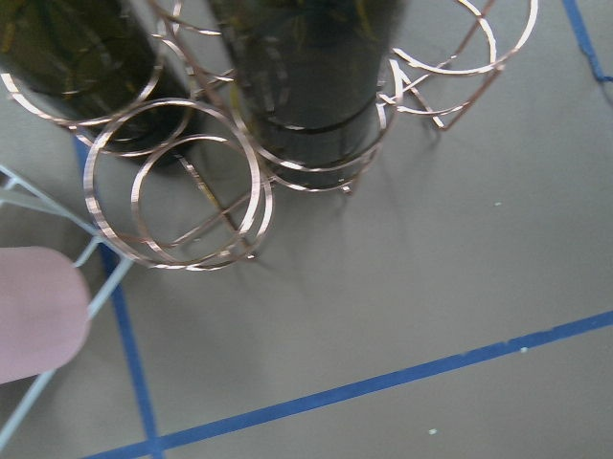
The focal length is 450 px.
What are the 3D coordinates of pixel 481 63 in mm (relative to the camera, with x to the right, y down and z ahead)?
(136, -131, 346)

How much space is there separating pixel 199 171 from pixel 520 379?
0.922 ft

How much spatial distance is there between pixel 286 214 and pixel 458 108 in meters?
0.15

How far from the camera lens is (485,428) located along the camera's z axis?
1.043 ft

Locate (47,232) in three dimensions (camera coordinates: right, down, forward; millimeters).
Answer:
(-195, 1, 334)

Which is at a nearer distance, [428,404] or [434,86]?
[428,404]

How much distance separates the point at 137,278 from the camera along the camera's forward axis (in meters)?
0.33

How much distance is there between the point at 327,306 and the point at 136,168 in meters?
0.18

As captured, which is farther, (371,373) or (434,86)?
(434,86)

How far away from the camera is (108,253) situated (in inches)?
13.05

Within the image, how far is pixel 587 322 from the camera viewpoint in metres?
0.33

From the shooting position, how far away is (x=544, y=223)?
1.093 ft

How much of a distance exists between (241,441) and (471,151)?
10.76 inches

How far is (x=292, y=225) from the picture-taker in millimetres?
334

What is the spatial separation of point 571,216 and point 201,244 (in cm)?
27.8

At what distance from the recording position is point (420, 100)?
343 mm

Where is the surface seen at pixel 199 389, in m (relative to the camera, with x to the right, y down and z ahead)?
(-0.078, 0.114, 0.323)

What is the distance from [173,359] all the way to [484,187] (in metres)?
0.26

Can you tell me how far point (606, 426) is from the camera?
31.6 centimetres

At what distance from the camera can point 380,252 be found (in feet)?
1.09
